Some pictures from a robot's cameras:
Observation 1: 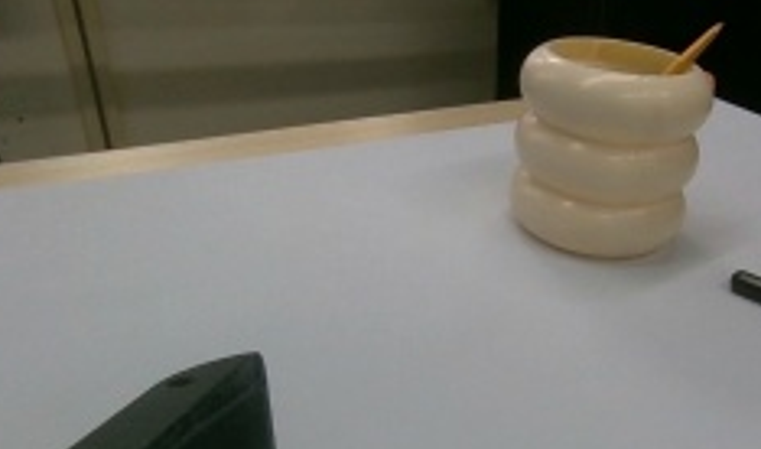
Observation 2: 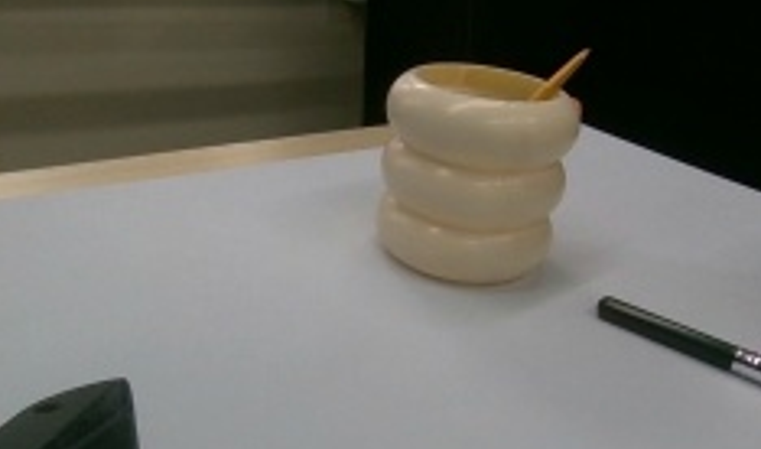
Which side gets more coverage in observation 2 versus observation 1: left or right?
right
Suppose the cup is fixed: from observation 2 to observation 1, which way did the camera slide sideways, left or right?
left
